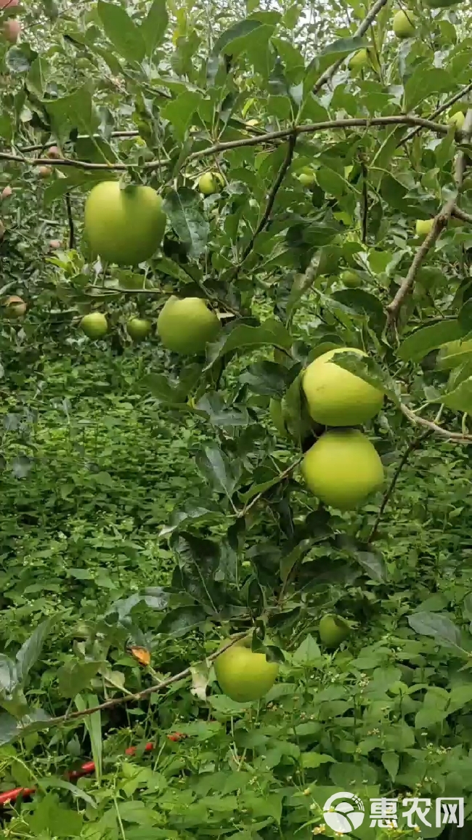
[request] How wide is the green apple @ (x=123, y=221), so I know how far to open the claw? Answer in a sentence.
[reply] It's about 8 cm across.
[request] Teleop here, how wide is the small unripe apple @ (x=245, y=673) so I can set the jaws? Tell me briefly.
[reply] Looks like 6 cm.
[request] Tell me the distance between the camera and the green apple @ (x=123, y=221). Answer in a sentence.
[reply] It's about 122 cm away.
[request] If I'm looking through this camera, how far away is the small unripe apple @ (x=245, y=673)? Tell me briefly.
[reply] Estimated at 132 cm.
